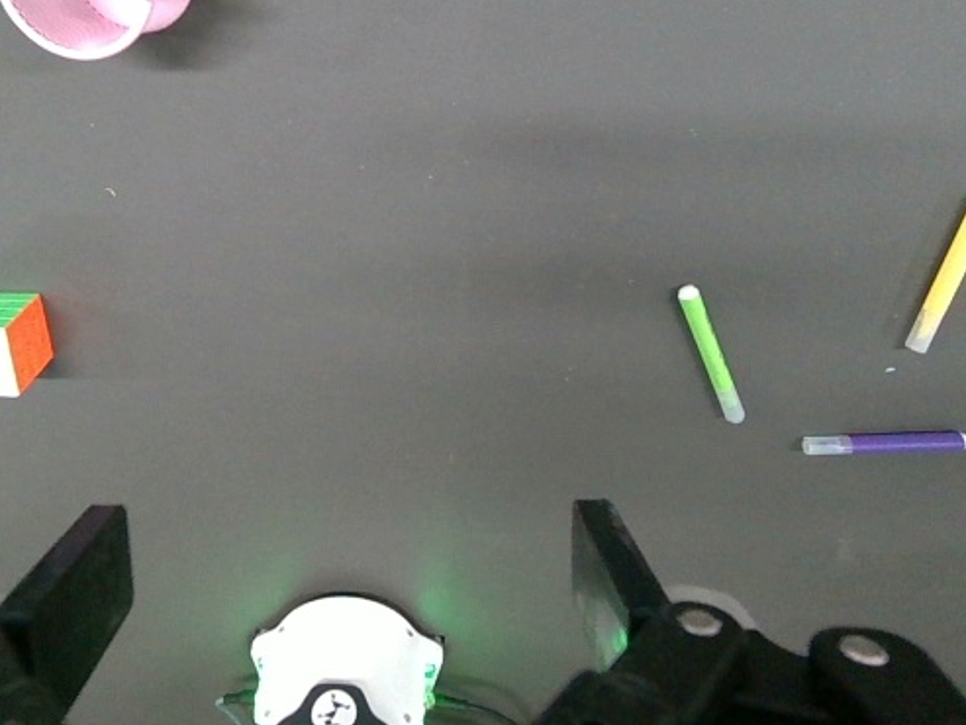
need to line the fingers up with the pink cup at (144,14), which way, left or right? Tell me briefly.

Going by the photo, left.

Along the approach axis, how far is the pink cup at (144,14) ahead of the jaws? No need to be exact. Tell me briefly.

278mm along the approach axis.

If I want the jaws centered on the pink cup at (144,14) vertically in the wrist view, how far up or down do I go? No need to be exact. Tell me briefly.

Approximately 180mm up.

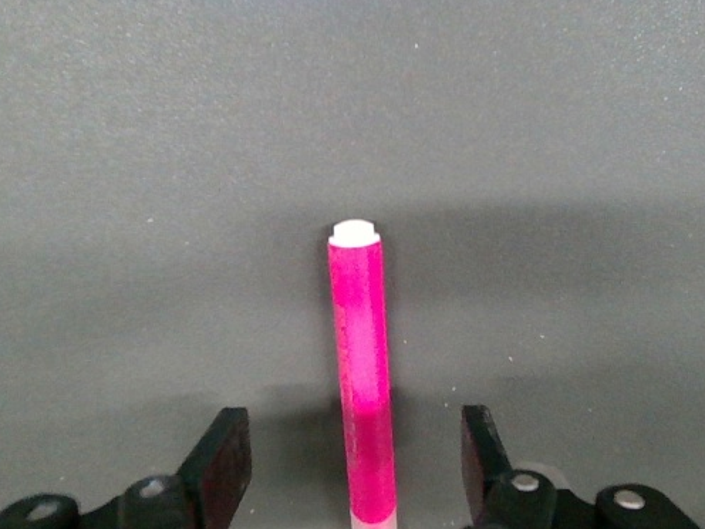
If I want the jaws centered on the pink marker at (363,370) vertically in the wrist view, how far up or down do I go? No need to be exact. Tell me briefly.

Approximately 25mm up.

